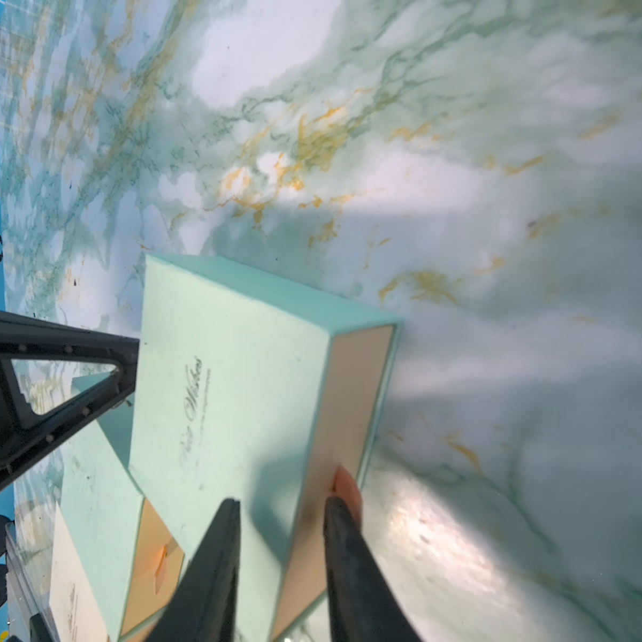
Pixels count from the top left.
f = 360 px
Measured sideways from the fingers, the position of the lid at x=237, y=377 is 1.0 cm left.
The forward offset of the lid at x=237, y=377 from the gripper's fingertips along the approach axis is 2.1 cm.
